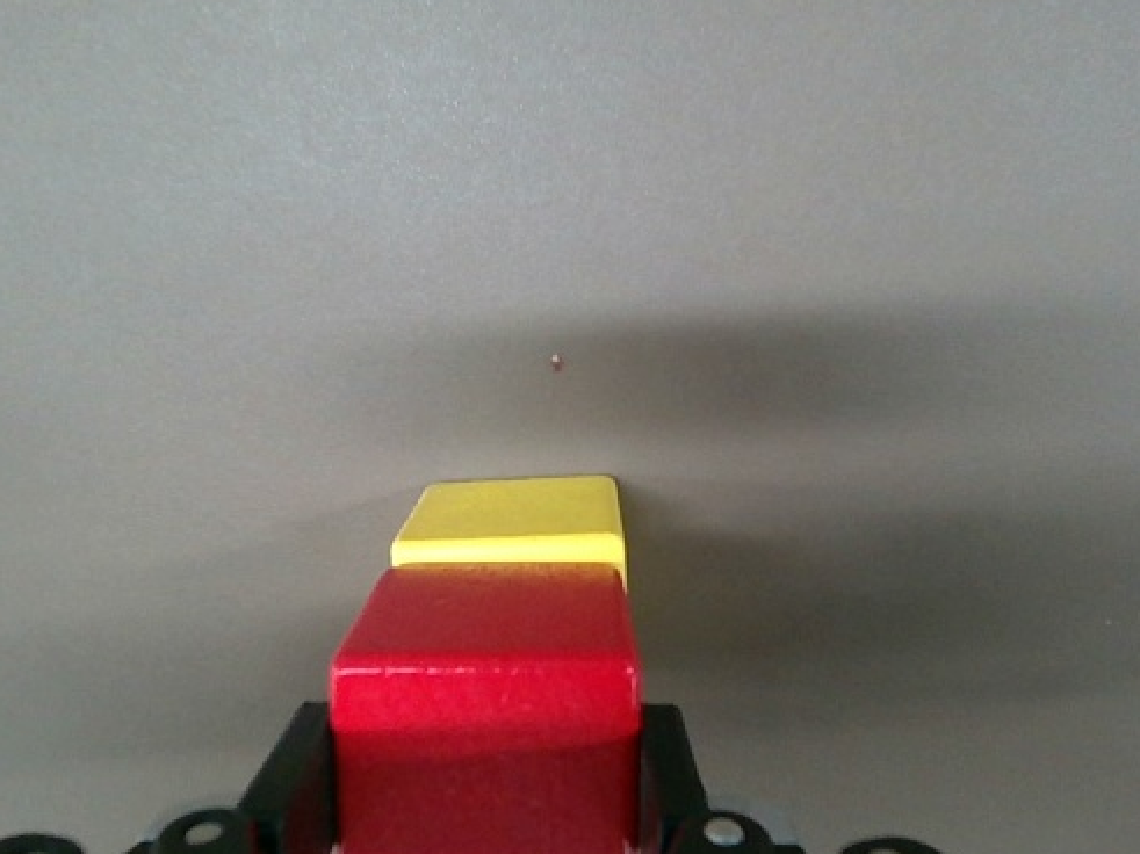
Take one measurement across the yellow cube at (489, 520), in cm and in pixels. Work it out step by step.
True span ≈ 5.0 cm
Opposite edges: (409, 516), (622, 529)
Span in the image = √((622 − 409)² + (529 − 516)²) = 213 px
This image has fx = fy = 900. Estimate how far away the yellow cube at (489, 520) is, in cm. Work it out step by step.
Distance = focal length × true span / span in the image = 900 × 5.0 / 213 = 21.1 cm
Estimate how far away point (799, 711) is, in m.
0.248
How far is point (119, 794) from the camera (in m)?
0.258
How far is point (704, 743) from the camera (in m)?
0.250
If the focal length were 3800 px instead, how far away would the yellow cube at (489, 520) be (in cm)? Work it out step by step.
Distance = focal length × true span / span in the image = 3800 × 5.0 / 213 = 89.2 cm
